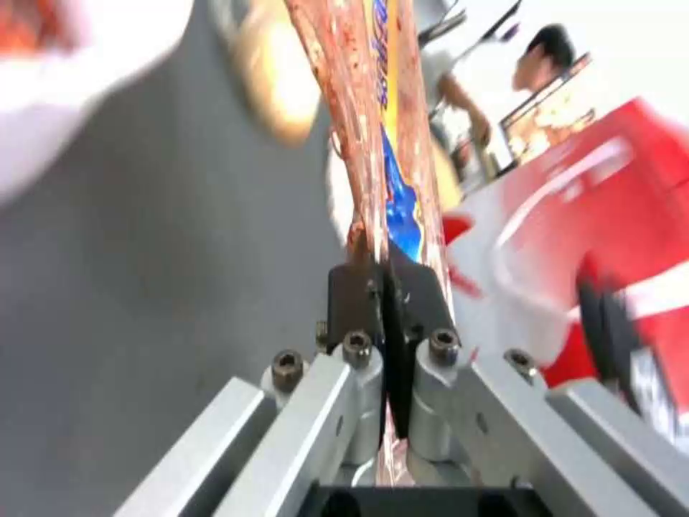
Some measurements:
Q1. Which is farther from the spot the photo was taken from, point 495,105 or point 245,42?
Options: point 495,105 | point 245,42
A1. point 495,105

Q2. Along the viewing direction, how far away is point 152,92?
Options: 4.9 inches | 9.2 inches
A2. 9.2 inches

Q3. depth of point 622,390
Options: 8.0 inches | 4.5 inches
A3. 8.0 inches

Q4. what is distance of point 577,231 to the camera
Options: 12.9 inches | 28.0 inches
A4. 12.9 inches

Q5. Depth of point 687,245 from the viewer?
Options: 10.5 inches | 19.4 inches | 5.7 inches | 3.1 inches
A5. 10.5 inches

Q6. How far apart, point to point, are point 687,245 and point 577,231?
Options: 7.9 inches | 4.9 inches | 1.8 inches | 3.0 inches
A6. 3.0 inches

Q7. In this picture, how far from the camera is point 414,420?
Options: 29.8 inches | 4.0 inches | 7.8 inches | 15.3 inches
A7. 4.0 inches

